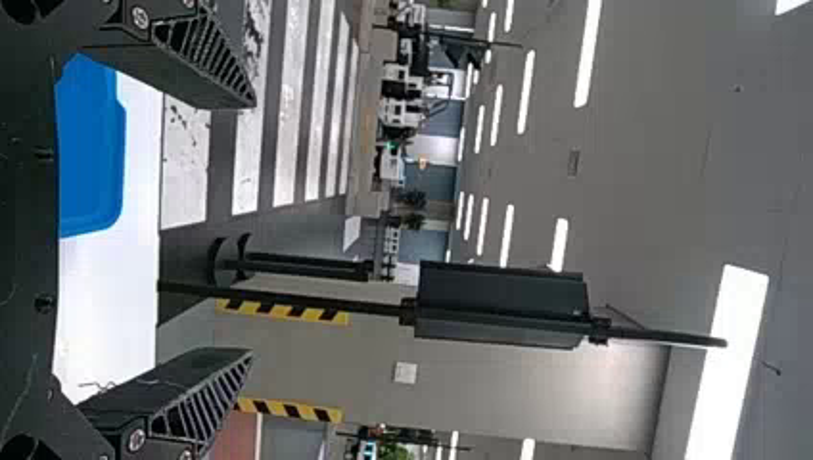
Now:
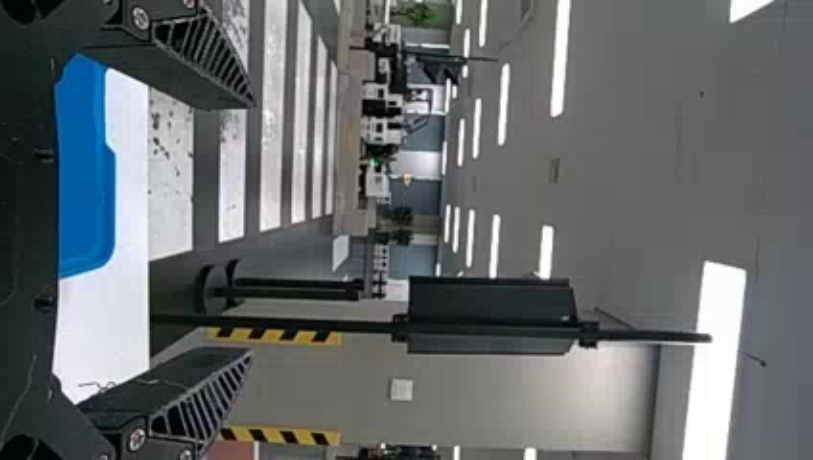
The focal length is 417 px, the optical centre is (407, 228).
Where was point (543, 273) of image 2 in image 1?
[555, 265]
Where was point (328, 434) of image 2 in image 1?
[330, 411]
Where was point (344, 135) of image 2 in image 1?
[361, 115]
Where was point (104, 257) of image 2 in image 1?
[112, 219]
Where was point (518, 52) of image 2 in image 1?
[544, 39]
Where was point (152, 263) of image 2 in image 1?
[163, 232]
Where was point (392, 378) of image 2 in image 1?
[396, 361]
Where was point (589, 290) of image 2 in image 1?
[601, 286]
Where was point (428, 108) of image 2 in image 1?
[448, 92]
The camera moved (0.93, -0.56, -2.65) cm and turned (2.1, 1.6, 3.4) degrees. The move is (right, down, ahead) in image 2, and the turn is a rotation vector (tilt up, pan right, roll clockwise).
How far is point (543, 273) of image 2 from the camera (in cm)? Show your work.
Match in image 1: (555, 265)
Lens distortion: small
Without the rotation = (555, 265) rotated by (-2.1, -1.6, -3.4) degrees = (545, 272)
Disparity in x = 545 − 543 = 2 px, too small to triangulate
Estimated depth ≈ 451.1 cm
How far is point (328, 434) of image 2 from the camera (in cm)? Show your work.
Match in image 1: (330, 411)
Lens distortion: small
Without the rotation = (330, 411) rotated by (-2.1, -1.6, -3.4) degrees = (328, 435)
Disparity in y = 435 − 434 = 1 px, too small to triangulate
Estimated depth ≈ 246.9 cm
